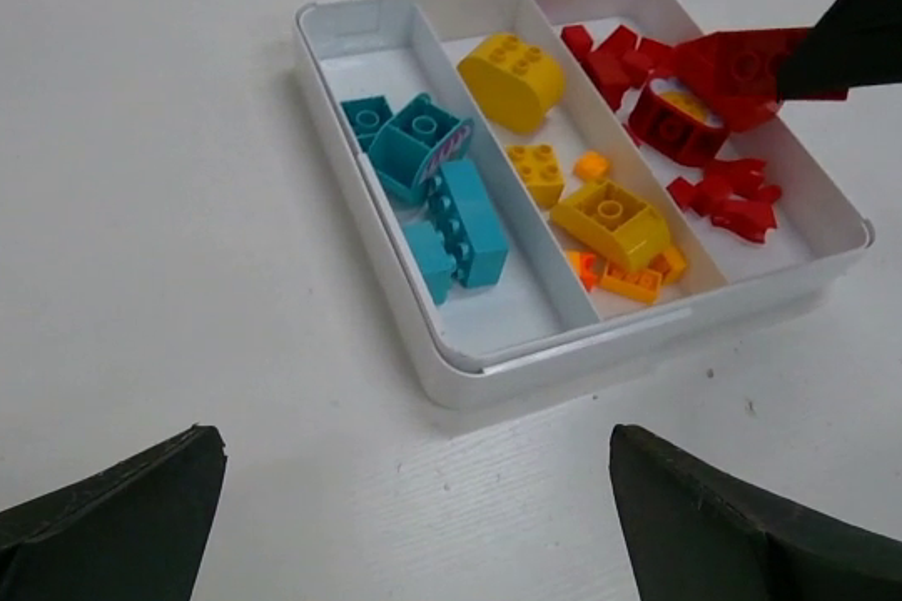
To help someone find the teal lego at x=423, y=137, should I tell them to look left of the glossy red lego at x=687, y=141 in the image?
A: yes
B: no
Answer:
A
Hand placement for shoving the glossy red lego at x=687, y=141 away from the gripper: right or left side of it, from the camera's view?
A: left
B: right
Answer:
A
